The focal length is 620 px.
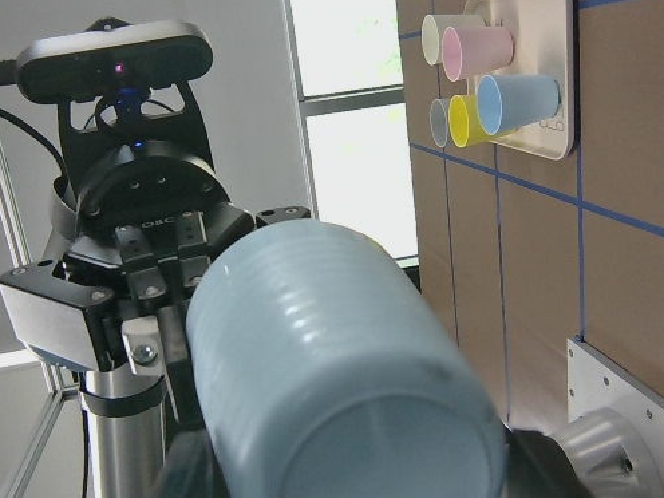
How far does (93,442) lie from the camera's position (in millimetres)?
391

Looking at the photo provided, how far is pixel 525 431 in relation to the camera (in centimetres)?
15.0

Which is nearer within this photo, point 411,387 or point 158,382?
point 411,387

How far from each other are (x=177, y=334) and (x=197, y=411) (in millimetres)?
31

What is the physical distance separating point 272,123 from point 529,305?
138.1 centimetres

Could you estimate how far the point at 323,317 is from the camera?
0.133 metres

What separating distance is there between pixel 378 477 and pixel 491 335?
1.100m

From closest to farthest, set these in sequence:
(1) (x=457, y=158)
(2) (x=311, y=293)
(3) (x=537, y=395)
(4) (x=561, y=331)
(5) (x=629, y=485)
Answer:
(2) (x=311, y=293) < (5) (x=629, y=485) < (4) (x=561, y=331) < (3) (x=537, y=395) < (1) (x=457, y=158)

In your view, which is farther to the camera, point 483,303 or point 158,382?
point 483,303

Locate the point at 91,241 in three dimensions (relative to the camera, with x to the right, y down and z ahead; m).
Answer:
(-0.100, -0.003, 0.255)

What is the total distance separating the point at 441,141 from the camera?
104.0 cm

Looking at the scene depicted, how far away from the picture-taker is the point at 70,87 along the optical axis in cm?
26.0

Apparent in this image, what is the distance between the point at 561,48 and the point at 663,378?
403 millimetres

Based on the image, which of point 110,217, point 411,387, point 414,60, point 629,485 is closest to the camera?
point 411,387

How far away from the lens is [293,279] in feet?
0.492

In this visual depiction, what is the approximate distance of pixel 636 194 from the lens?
67.9 centimetres

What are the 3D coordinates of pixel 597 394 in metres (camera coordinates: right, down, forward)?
(0.344, 0.188, 0.818)

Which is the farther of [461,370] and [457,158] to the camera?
[457,158]

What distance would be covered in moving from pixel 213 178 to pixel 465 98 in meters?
0.678

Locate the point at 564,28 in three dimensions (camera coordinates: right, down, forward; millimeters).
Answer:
(282, -268, 749)

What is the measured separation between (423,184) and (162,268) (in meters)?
1.248

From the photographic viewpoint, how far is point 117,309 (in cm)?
21.6

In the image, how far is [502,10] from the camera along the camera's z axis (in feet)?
2.922
